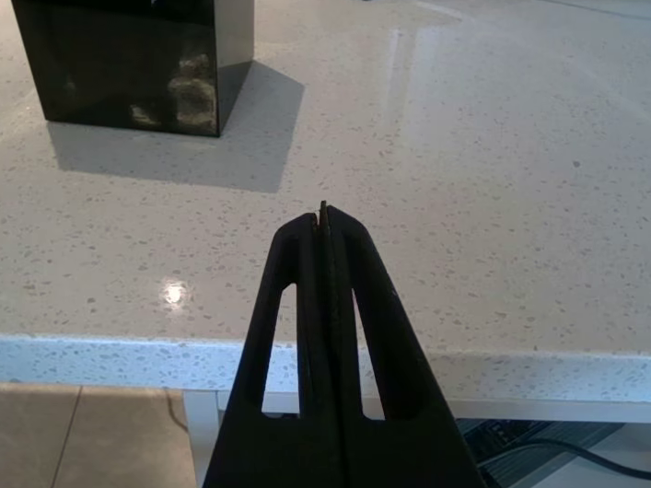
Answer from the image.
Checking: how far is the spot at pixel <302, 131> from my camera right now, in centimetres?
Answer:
39.9 cm
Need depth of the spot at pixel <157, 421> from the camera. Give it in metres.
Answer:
1.157 m
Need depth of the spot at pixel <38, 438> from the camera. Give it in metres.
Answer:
1.097 m
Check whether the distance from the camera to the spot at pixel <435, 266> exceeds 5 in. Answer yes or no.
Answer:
Yes
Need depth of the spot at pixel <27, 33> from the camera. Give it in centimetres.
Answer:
35.1 cm
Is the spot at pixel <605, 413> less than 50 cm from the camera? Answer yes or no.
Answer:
Yes
